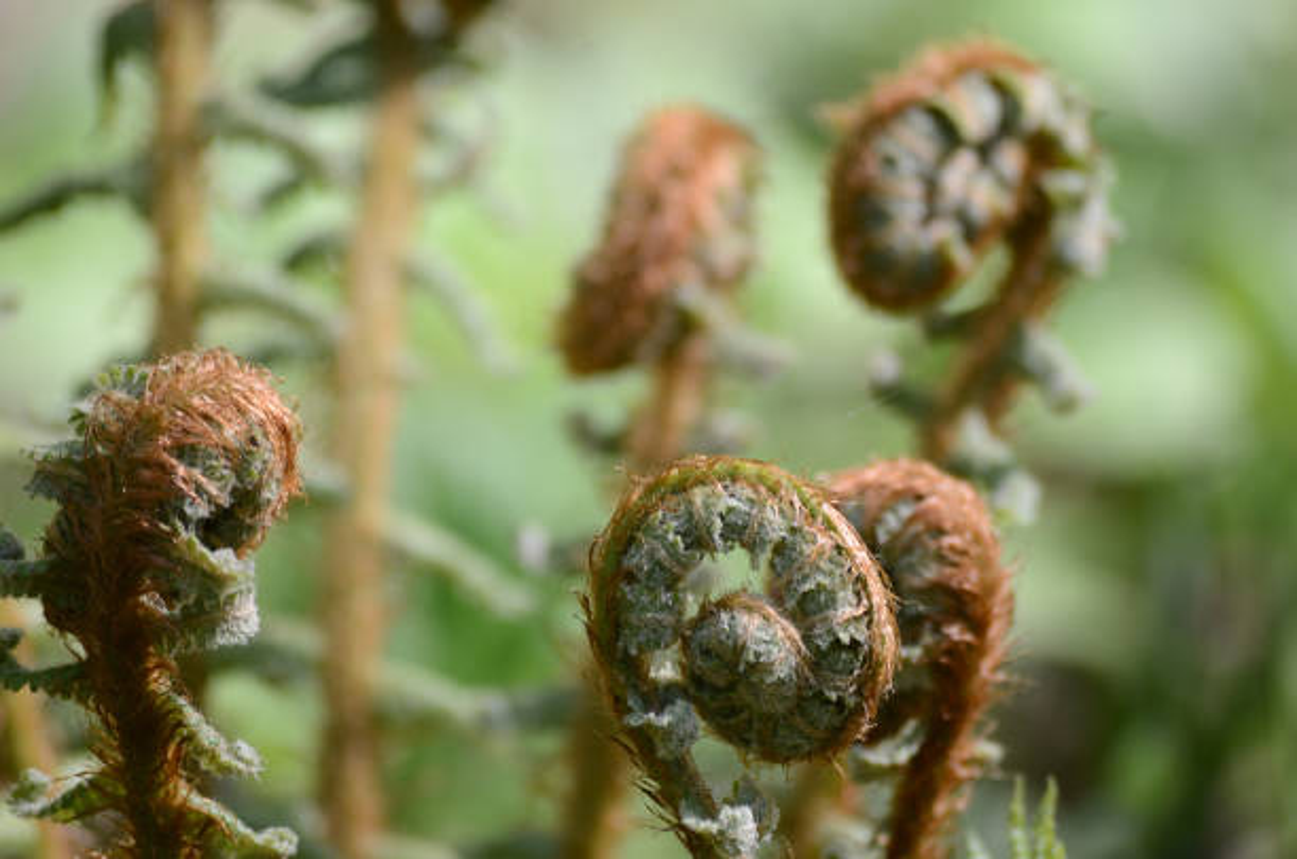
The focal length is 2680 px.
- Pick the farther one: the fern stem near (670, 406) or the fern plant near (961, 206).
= fern stem
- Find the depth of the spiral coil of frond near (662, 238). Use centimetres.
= 33.9
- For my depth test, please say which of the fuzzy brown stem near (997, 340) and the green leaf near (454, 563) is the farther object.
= green leaf
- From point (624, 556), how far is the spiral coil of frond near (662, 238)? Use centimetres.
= 9.5
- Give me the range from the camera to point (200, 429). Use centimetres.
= 24.5
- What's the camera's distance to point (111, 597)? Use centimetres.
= 24.3
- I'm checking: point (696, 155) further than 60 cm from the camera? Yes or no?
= No
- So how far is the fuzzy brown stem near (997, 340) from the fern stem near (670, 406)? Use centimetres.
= 5.5
